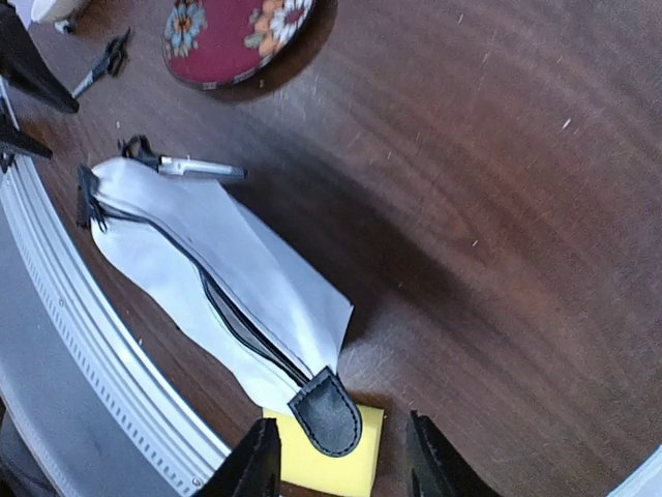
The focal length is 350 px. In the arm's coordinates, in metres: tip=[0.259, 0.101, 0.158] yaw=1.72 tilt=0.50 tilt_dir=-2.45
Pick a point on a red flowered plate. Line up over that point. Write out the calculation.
Red flowered plate: pixel (233, 36)
Spot straight below the gripper: (399, 327)
Error right in the image ~ -0.128 m
Error up in the image ~ 0.238 m
Image right, in the arm's axes = (cos(yaw), sin(yaw)) = (cos(1.72), sin(1.72)) = (-0.149, 0.989)
Image up, in the arm's axes = (-sin(yaw), cos(yaw)) = (-0.989, -0.149)
Move = error right * image right + error up * image up = -0.128 * (-0.149, 0.989) + 0.238 * (-0.989, -0.149) = (-0.216, -0.162) m
Target = tip + move = (0.259, 0.101) + (-0.216, -0.162) = (0.043, -0.061) m
Length of the move = sqrt((-0.216)**2 + (-0.162)**2) = 0.270 m
Lined up before the move (within 0.02 m)? 0.270 >= 0.02, so no
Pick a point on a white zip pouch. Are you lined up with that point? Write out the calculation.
White zip pouch: pixel (207, 249)
Spot straight below the gripper: (399, 327)
Error right in the image ~ -0.080 m
Error up in the image ~ 0.055 m
Image right, in the arm's axes = (cos(yaw), sin(yaw)) = (cos(1.72), sin(1.72)) = (-0.149, 0.989)
Image up, in the arm's axes = (-sin(yaw), cos(yaw)) = (-0.989, -0.149)
Move = error right * image right + error up * image up = -0.080 * (-0.149, 0.989) + 0.055 * (-0.989, -0.149) = (-0.042, -0.087) m
Target = tip + move = (0.259, 0.101) + (-0.042, -0.087) = (0.217, 0.014) m
Length of the move = sqrt((-0.042)**2 + (-0.087)**2) = 0.097 m
Lined up (within 0.02 m)? 0.097 >= 0.02, so no
